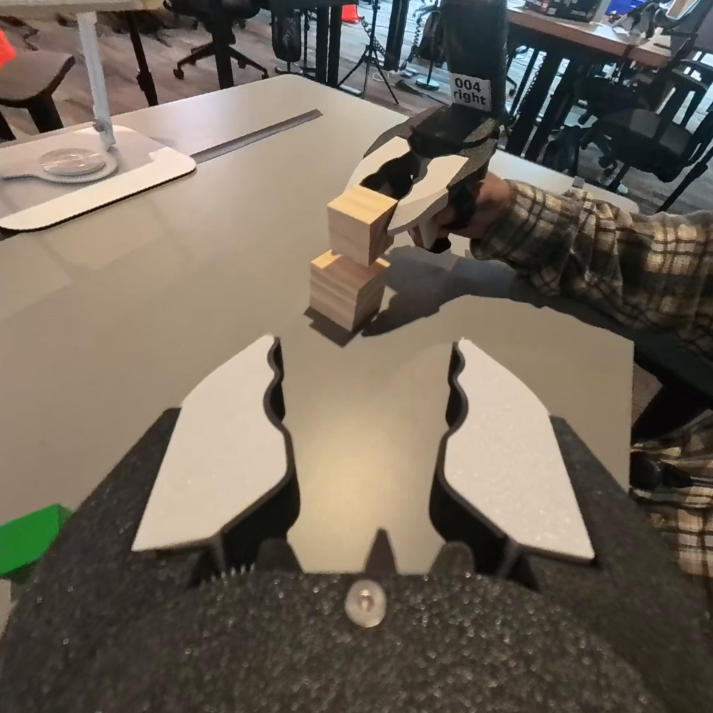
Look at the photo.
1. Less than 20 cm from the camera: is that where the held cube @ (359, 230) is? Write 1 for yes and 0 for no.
0
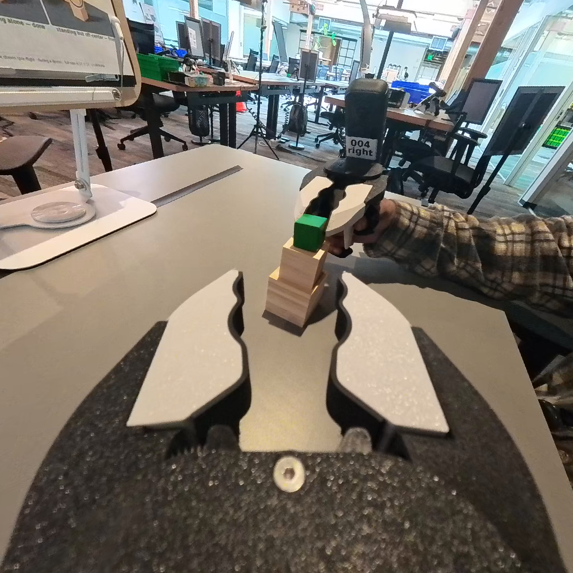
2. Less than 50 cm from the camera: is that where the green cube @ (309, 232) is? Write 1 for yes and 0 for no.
1
